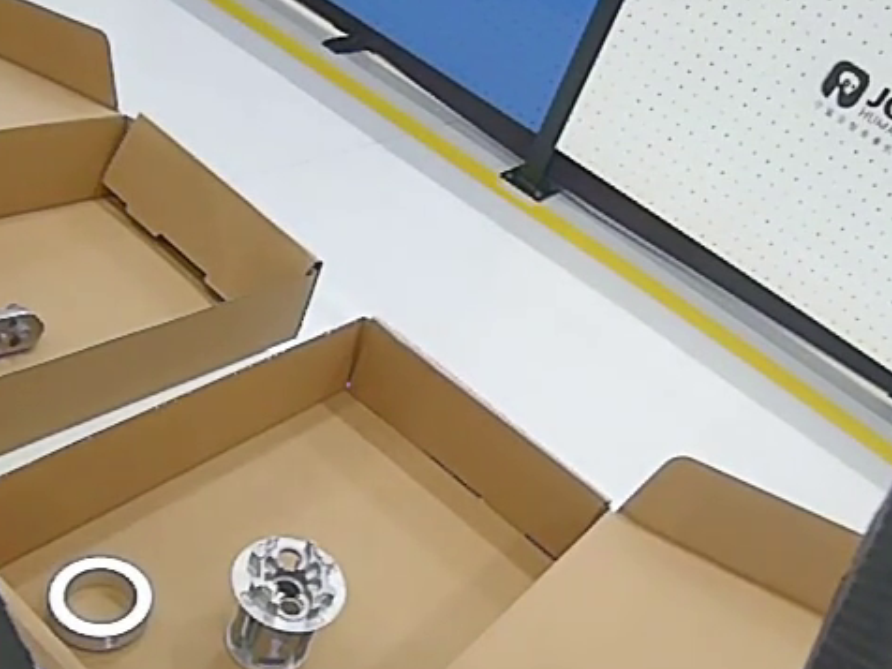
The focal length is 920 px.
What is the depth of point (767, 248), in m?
1.05
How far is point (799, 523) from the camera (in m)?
0.50
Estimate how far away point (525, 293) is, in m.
0.88
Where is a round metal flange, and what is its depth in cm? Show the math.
Position in the image: (126, 630)
Edges: (101, 557), (101, 651)
Size in the image = 651 − 557 = 94 px
Physical size ≈ 4.7 cm
Distance = focal length × physical size / size in the image = 920 × 4.7 / 94 = 46.0 cm
